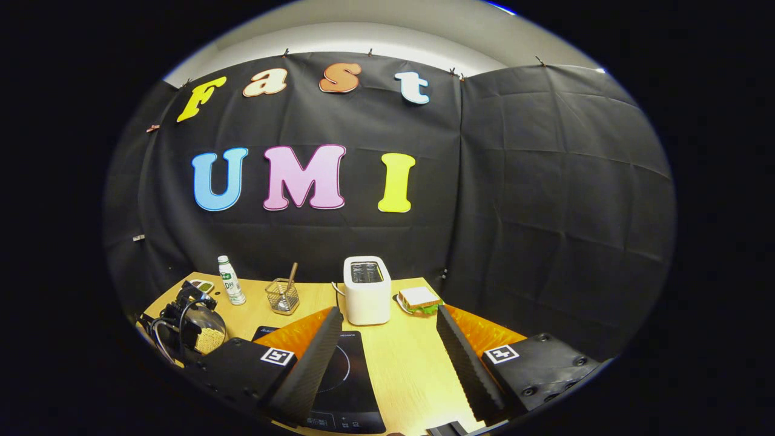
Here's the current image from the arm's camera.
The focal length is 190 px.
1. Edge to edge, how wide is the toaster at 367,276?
About 11.9 centimeters.
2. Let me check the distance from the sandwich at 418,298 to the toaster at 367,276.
About 19.1 centimeters.
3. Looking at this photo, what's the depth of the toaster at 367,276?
About 51.9 centimeters.
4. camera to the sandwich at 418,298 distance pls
About 56.5 centimeters.
